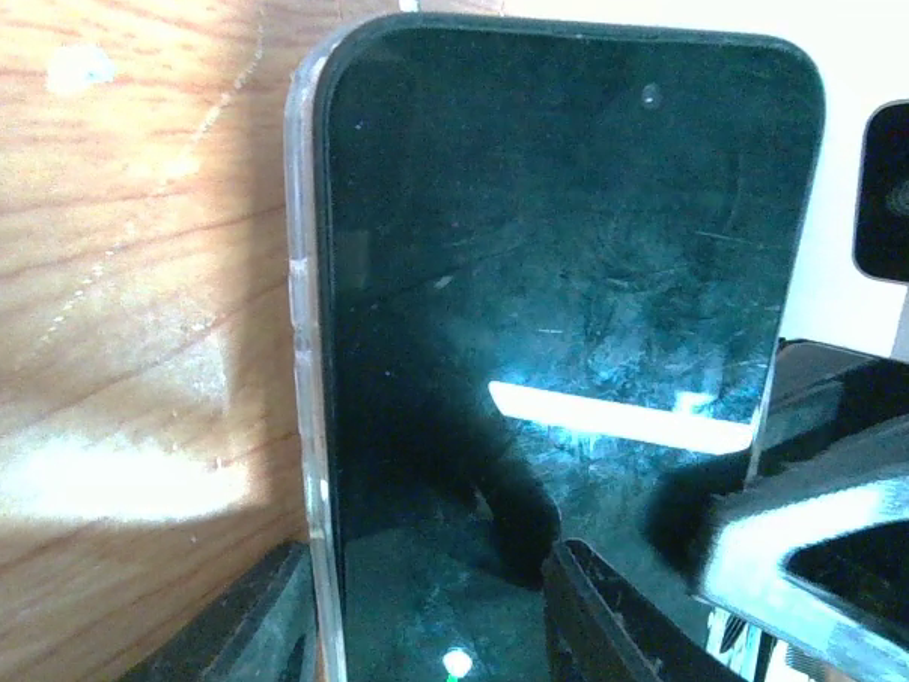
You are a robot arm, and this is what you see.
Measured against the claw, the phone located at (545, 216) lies right.
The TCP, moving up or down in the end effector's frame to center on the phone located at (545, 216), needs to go 55 mm up.
